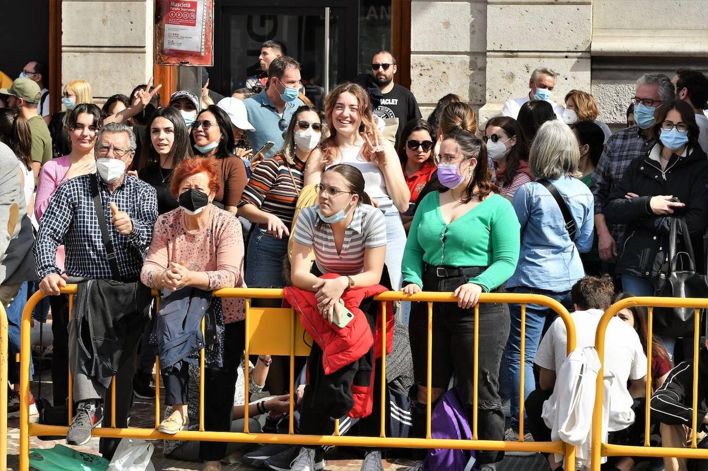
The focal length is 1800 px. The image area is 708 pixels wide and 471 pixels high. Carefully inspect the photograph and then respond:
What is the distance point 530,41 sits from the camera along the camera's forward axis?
1814 cm

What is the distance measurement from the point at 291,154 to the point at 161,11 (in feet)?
4.84

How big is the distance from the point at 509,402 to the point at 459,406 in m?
1.92

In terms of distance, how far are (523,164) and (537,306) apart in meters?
1.62

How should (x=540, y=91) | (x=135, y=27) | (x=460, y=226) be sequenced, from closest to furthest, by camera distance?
(x=460, y=226), (x=540, y=91), (x=135, y=27)

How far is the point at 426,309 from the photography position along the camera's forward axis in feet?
31.4

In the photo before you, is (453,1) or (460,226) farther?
(453,1)

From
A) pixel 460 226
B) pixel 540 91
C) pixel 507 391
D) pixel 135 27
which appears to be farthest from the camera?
pixel 135 27

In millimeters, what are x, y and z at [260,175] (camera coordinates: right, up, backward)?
(-599, 386, -11593)

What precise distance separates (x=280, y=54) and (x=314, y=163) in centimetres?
595

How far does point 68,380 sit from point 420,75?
8740mm

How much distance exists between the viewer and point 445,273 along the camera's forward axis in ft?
31.7

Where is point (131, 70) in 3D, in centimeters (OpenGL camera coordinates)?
(-238, 176, -1929)

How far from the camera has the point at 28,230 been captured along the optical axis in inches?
463

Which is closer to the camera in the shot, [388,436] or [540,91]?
[388,436]

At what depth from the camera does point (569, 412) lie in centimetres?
894

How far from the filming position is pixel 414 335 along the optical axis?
968 cm

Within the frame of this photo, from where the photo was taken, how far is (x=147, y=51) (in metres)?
19.3

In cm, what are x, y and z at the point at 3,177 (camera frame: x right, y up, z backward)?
(-215, 36, -1108)

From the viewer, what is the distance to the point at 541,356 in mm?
9738

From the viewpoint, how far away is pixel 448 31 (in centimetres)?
1858

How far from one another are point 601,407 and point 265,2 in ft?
39.2

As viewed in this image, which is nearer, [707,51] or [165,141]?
[165,141]
